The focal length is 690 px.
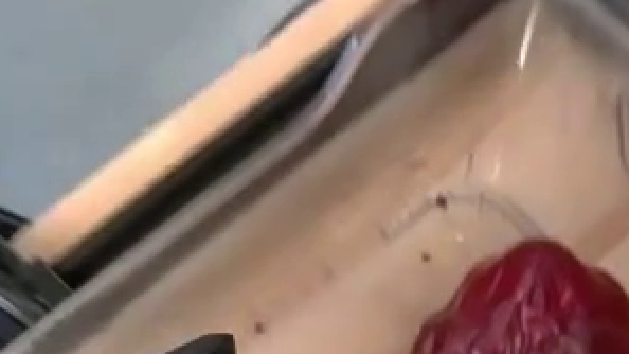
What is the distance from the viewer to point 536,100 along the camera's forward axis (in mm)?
242

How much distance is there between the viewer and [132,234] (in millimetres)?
249

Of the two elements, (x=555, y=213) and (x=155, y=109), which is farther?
(x=155, y=109)

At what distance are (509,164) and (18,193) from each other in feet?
3.889

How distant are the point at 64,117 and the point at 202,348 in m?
1.282

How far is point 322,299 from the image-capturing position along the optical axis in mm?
234

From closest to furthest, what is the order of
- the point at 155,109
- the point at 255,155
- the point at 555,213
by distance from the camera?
the point at 555,213 < the point at 255,155 < the point at 155,109

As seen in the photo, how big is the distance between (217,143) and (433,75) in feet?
0.264

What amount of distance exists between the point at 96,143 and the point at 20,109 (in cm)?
15.7

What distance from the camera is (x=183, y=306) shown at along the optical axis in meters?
0.243

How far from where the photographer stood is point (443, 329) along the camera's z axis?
176mm

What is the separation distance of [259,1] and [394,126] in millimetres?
1111

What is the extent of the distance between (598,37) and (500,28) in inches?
1.41

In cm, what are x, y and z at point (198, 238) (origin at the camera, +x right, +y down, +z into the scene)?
(-4.0, 2.2, 24.8)

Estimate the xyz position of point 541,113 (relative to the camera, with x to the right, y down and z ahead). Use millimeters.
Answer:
(81, -23, 241)

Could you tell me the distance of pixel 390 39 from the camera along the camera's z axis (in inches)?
9.75

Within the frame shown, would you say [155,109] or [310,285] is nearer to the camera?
[310,285]

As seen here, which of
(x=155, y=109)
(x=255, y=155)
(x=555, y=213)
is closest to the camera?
(x=555, y=213)

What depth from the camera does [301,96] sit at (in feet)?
0.821

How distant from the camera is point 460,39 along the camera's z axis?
253mm

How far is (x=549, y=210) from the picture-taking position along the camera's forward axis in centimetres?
23.0

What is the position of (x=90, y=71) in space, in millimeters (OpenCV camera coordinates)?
(-392, -184, 1326)

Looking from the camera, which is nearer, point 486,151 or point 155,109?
point 486,151
